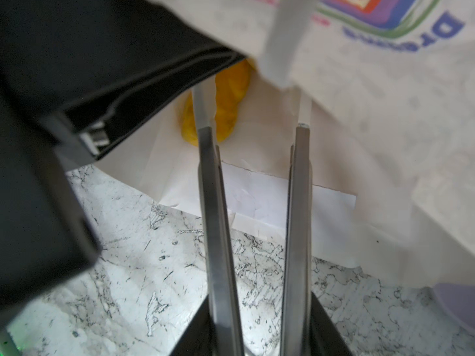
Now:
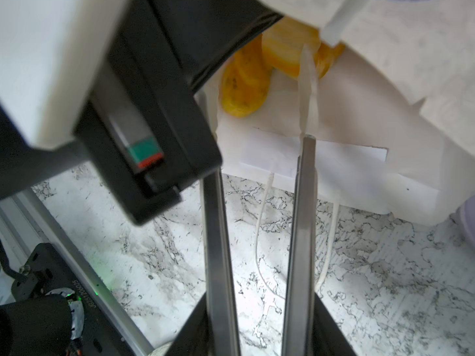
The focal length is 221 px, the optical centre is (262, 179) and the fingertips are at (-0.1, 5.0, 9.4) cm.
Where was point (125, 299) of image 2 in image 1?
out of view
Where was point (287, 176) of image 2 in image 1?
[249, 217]
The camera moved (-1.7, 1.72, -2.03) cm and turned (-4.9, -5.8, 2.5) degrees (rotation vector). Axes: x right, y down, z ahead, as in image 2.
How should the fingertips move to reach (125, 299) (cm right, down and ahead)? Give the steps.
In image 1: out of view, so can't triangulate
Depth by eye: about 24.3 cm
Right of the camera: about -15.1 cm
Down from the camera: about 12.4 cm
Offset = (right, down, depth) - fingertips = (-15.1, 12.4, 24.3) - (-0.1, 5.0, 9.4) = (-15.0, 7.4, 14.9) cm
If I closed now, would that point be between the fingertips? no
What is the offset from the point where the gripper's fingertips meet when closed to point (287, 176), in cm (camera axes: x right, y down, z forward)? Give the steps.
In image 1: (249, 217)
Lens distortion: small, but non-square pixels can throw off triangulation
Depth by eye: about 22.1 cm
Right of the camera = (x - centre x) * depth / focal length = (287 - 262) * 22.1 / 221 = 2.5 cm
Down from the camera = (y - centre y) * depth / focal length = (176 - 179) * 22.1 / 221 = -0.3 cm
Offset = (right, down, depth) - fingertips = (2.5, -0.3, 22.1) - (-0.1, 5.0, 9.4) = (2.6, -5.3, 12.7) cm
If I closed now, would that point be between the fingertips? no
